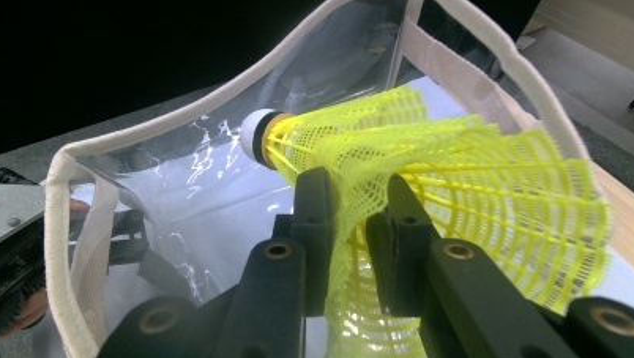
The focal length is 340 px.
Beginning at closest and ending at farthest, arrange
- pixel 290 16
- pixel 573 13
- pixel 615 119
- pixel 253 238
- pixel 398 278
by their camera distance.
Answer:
pixel 398 278 < pixel 253 238 < pixel 290 16 < pixel 573 13 < pixel 615 119

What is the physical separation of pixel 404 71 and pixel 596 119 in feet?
5.09

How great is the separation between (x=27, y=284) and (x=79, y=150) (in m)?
0.10

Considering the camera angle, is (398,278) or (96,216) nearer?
(398,278)

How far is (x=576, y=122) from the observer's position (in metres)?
1.39

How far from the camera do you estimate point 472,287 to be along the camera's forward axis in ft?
0.19

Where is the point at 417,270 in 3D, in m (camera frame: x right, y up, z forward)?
(0.022, -0.020, 0.075)

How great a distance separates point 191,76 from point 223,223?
63.5 centimetres

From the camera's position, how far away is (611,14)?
46.38 inches

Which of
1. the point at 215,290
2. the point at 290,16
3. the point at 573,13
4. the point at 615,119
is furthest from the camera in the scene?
the point at 615,119

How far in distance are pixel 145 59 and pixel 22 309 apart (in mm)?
722

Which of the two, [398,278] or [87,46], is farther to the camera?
[87,46]

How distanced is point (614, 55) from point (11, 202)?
1.68 metres

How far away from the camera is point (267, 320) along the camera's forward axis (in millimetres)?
52

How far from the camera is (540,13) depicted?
1384mm

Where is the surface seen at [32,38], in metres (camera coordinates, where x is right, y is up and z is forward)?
(-0.566, 0.279, 0.672)

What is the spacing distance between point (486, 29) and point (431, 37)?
0.06 meters

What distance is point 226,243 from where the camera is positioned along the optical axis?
1.086 ft

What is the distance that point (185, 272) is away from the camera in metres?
0.31

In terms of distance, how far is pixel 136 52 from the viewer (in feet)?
2.51

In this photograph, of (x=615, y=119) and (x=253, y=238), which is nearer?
(x=253, y=238)

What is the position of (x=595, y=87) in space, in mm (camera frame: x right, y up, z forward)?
(1234, 406, 1505)

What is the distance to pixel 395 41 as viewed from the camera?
0.26 metres
